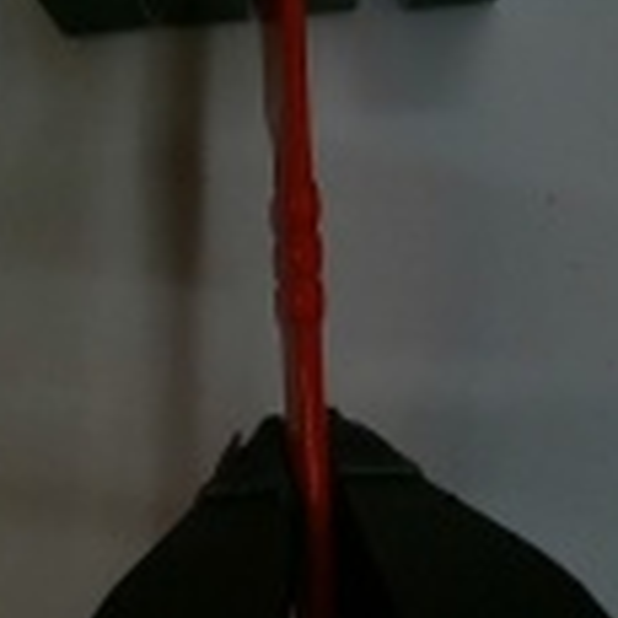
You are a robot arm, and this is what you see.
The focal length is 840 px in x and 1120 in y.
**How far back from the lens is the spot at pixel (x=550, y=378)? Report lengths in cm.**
~19.5cm.

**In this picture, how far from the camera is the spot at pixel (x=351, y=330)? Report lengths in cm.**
~19.4cm.

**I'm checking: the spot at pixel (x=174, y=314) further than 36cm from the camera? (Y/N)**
N.

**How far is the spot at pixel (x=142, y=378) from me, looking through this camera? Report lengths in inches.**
~7.6in.

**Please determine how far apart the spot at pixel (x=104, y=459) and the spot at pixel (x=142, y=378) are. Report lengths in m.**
~0.017m.

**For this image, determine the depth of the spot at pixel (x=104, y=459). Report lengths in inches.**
~7.6in.

